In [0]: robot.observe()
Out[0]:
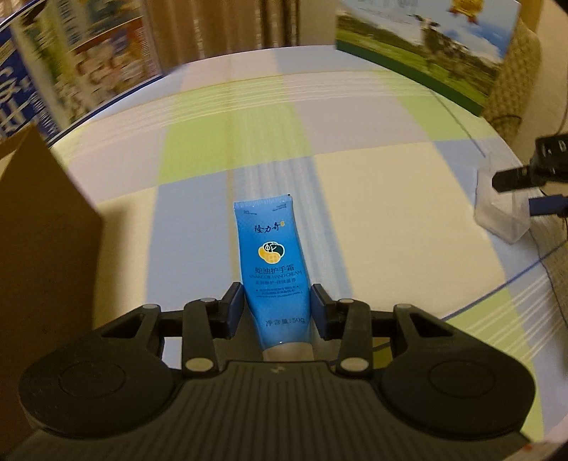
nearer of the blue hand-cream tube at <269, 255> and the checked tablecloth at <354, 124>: blue hand-cream tube
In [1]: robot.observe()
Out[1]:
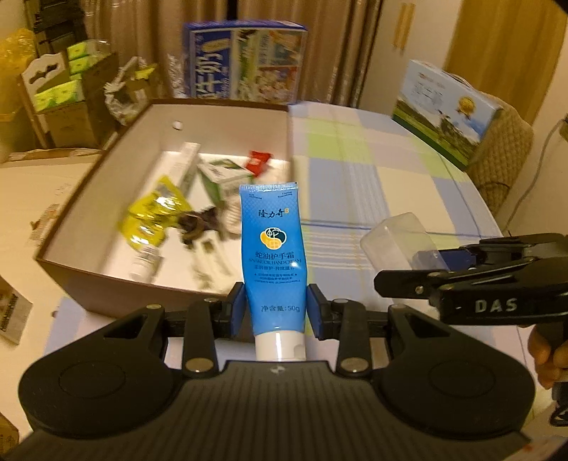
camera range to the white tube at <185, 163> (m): 0.39
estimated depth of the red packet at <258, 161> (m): 0.43
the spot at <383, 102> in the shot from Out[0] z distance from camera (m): 0.28
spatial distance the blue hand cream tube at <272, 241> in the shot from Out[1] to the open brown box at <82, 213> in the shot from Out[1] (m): 0.24
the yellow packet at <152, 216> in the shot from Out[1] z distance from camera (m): 0.33
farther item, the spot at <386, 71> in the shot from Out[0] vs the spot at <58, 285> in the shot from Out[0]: spot at <386, 71> in the shot from Out[0]
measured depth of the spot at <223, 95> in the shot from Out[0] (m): 0.30
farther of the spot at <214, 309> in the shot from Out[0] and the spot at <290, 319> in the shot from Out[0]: spot at <290, 319> in the shot from Out[0]
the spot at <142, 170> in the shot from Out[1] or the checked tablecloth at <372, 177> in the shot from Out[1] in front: spot at <142, 170> in the shot from Out[1]
